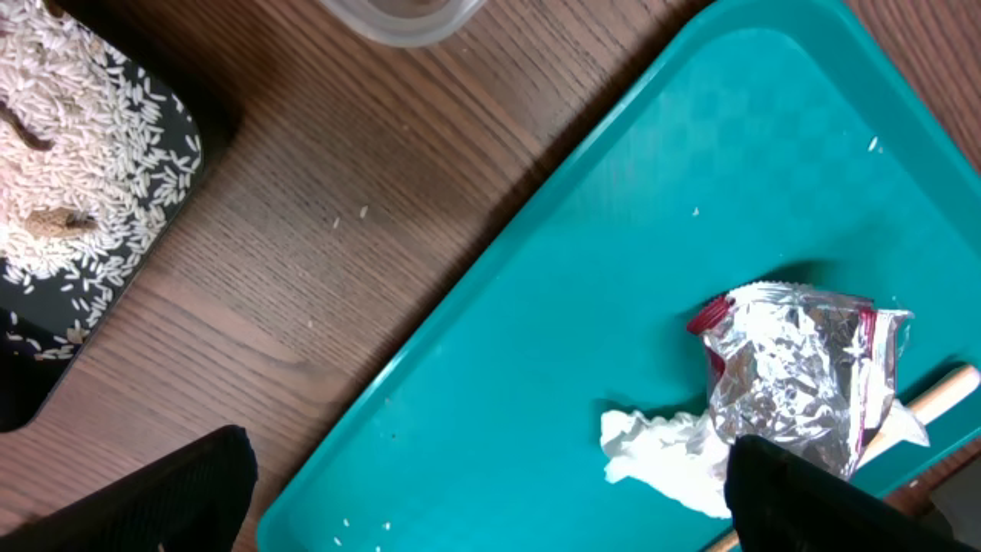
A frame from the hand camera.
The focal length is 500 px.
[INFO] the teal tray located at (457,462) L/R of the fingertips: Left
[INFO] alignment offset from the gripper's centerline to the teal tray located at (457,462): Left 2.0 cm, down 15.4 cm
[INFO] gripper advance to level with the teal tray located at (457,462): 14.4 cm
